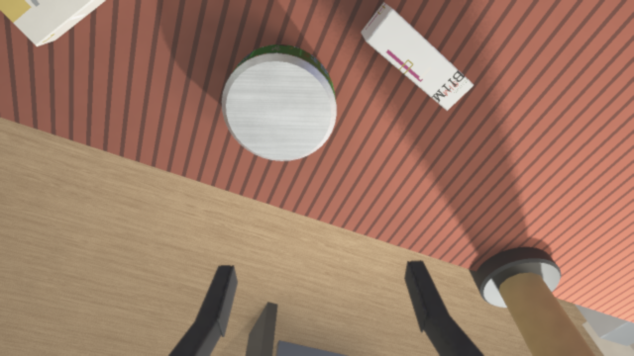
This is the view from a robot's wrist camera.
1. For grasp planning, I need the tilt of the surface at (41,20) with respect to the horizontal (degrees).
Approximately 0°.
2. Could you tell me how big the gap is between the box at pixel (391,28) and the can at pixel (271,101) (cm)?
Approximately 3.6 centimeters.
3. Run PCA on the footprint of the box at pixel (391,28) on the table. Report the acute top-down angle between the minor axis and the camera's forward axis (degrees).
Approximately 37°.
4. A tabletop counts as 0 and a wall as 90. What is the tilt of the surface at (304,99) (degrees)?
Approximately 0°.
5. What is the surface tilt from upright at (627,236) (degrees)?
Approximately 90°.
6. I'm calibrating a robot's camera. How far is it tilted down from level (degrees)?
Approximately 55°.
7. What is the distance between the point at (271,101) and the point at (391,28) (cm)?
Approximately 9.3 centimeters.
